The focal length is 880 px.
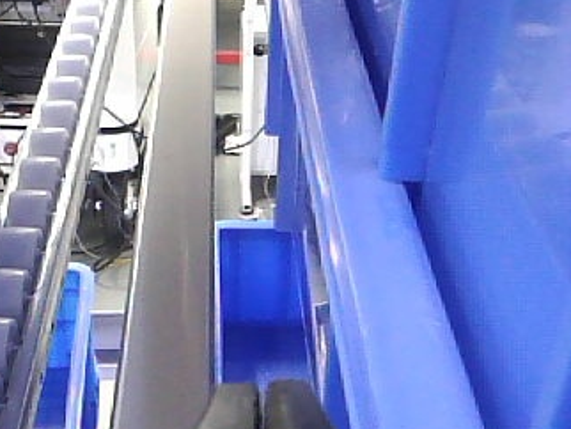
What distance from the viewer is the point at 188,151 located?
525 millimetres

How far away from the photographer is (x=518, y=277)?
19.1cm

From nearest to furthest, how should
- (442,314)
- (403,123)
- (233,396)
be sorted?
(233,396) < (442,314) < (403,123)

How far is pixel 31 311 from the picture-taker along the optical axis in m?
0.406

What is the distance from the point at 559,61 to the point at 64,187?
364 millimetres

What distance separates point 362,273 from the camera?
184 mm

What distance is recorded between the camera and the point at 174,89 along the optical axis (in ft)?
1.944

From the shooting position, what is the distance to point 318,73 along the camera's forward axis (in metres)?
0.270

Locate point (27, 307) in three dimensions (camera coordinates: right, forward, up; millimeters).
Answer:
(-121, 408, -44)

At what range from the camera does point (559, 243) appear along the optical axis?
17.9cm

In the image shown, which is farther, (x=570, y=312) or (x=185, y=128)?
(x=185, y=128)

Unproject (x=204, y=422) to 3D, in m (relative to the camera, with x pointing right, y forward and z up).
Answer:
(-0.009, 0.102, -0.024)

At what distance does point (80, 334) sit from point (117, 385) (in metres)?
0.615

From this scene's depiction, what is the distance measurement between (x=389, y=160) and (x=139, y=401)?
18.2 centimetres

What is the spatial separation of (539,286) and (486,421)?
35 mm

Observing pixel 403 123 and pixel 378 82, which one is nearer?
pixel 403 123

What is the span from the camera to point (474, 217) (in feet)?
0.600
